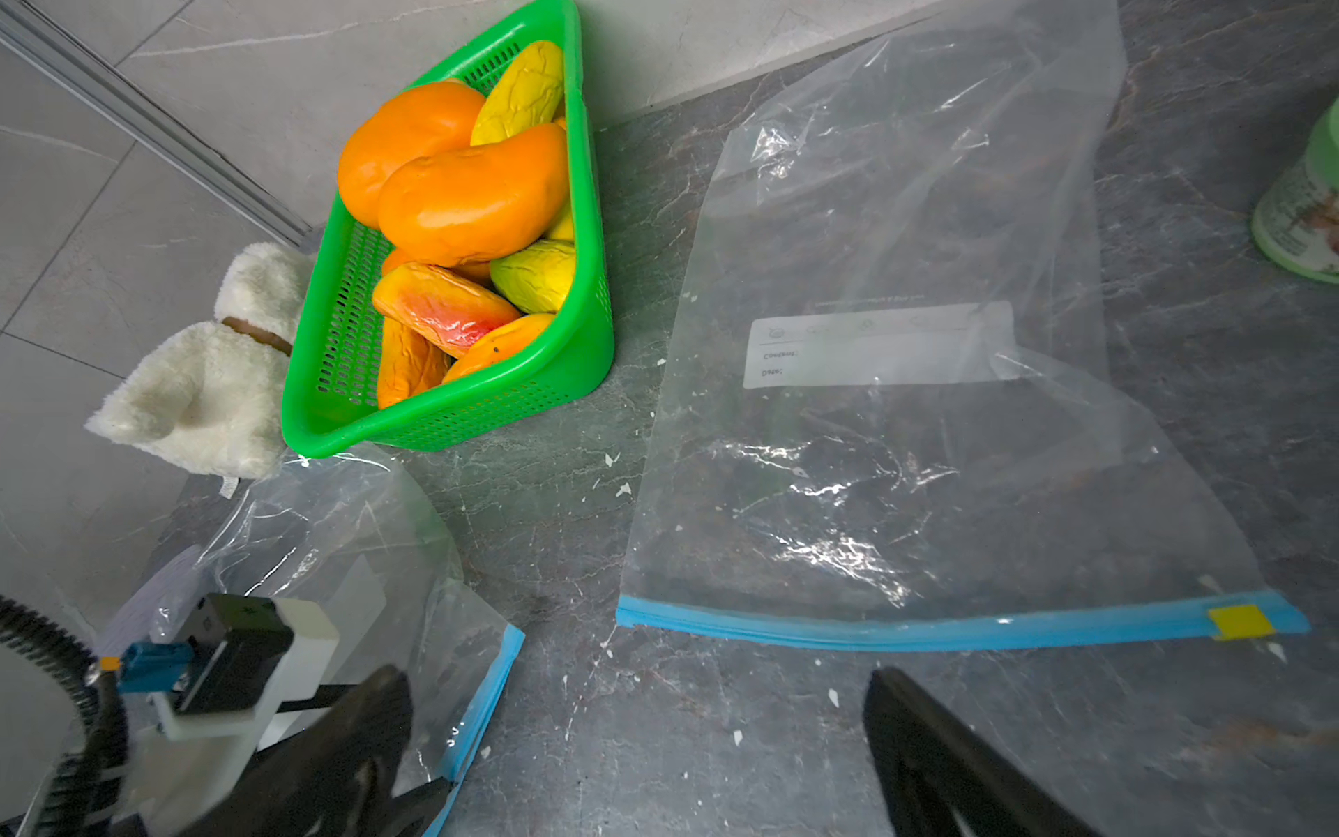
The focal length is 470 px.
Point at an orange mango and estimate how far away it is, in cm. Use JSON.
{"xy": [439, 303], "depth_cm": 35.7}
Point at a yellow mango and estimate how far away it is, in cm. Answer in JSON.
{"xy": [523, 102], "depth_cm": 36.8}
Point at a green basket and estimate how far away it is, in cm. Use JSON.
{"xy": [346, 318], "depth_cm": 39.8}
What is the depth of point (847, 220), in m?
0.313
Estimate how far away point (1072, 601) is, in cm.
20.0
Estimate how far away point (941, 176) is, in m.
0.297
